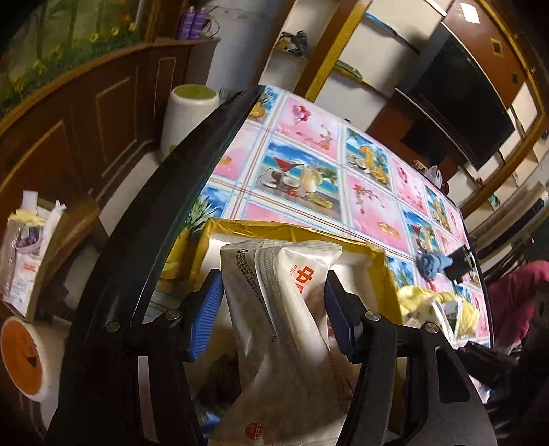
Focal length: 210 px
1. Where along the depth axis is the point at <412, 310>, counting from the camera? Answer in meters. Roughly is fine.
The depth of the point at <412, 310> is 0.19 m.
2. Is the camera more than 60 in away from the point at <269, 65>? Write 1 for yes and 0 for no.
0
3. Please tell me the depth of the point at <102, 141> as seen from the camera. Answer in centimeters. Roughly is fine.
The point at <102, 141> lies at roughly 68 cm from the camera.
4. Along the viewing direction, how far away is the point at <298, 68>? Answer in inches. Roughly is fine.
Seen from the camera, the point at <298, 68> lies at a depth of 43 in.
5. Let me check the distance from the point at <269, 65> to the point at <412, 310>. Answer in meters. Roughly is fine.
The straight-line distance between the point at <269, 65> and the point at <412, 310> is 1.45 m.
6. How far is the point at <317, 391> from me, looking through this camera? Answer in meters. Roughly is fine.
The camera sees the point at <317, 391> at a depth of 0.06 m.
